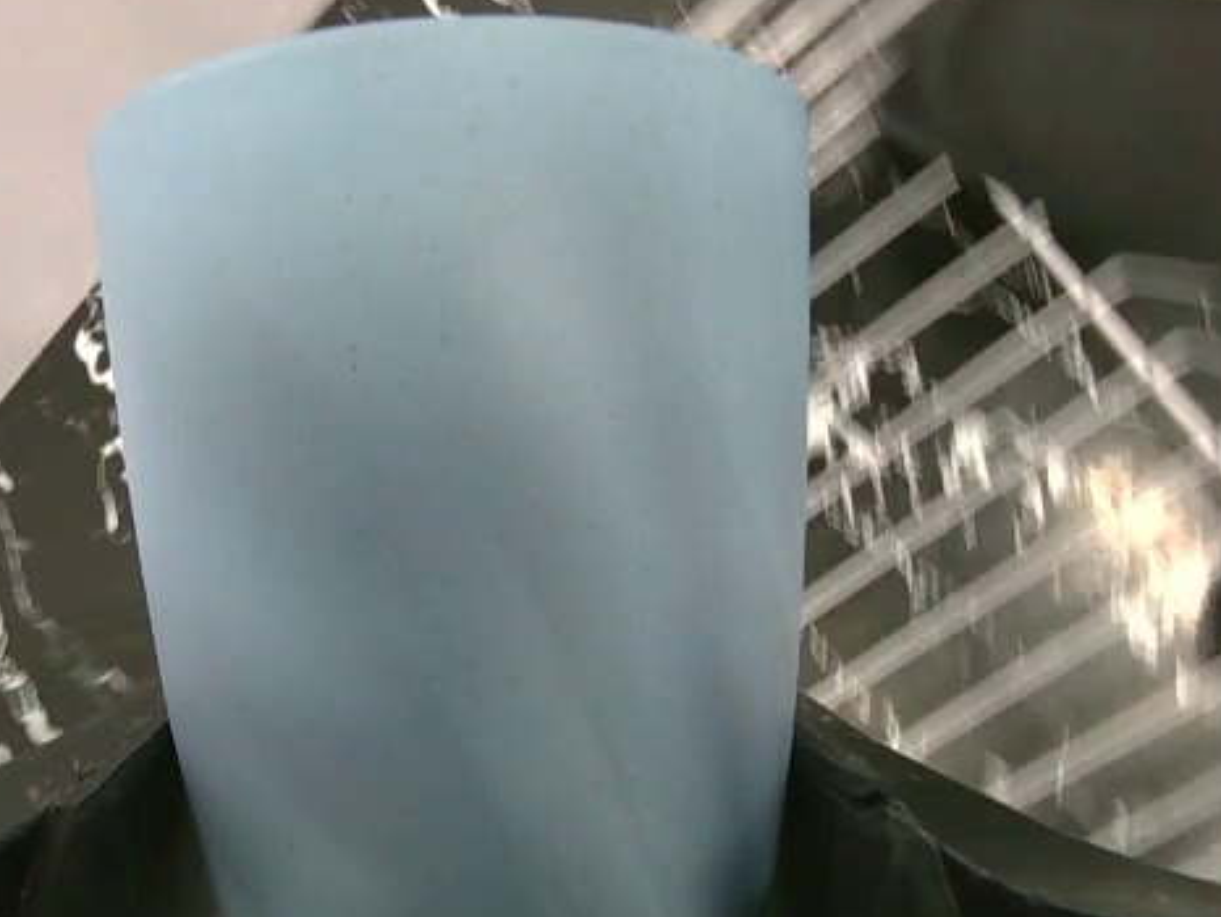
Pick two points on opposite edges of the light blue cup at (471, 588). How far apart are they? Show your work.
Physical size: about 6.2 cm
Edges: (148, 588), (797, 588)
Size in the image = 797 - 148 = 649 px
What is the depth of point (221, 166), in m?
0.075
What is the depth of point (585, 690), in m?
0.083
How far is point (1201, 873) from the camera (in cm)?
34.1
